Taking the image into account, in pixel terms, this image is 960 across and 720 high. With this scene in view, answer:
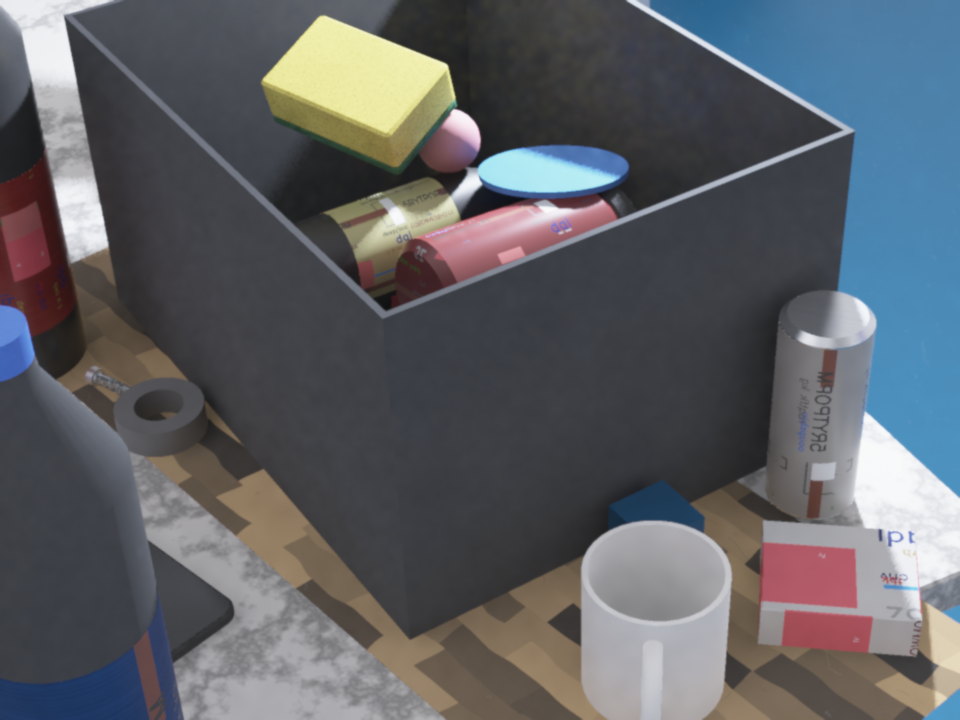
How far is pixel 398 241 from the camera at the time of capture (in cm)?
108.1

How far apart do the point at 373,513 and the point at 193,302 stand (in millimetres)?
222

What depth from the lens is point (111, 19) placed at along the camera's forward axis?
1.130 metres

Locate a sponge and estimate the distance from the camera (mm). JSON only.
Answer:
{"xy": [360, 94], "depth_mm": 1069}

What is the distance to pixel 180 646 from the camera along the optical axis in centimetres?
96.8

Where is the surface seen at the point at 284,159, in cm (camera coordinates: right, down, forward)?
(-14.0, -14.3, 126.1)

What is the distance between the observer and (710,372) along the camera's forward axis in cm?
100.4

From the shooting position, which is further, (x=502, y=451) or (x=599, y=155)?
(x=599, y=155)

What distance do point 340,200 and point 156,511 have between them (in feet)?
1.088

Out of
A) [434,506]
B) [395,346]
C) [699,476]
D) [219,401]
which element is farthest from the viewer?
[219,401]

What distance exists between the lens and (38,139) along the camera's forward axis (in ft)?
3.595

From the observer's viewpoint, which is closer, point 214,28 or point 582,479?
point 582,479

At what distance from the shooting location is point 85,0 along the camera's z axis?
1634 millimetres

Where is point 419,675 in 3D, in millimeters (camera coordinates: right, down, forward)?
(-33, 171, 955)

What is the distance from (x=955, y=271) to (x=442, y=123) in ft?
5.527

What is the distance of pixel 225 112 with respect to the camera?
1.213 metres

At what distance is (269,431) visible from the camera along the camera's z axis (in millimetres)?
1058

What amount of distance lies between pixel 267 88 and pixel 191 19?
110mm
